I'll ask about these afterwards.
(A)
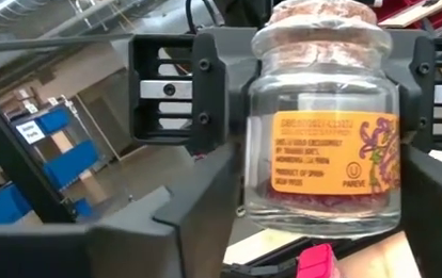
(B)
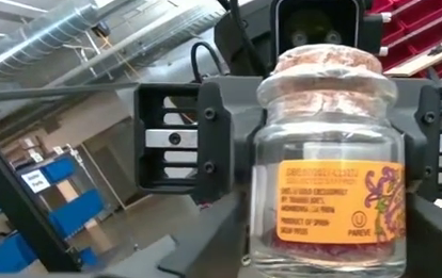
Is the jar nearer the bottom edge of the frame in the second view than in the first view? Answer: Yes.
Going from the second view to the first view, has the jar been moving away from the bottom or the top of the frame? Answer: The bottom.
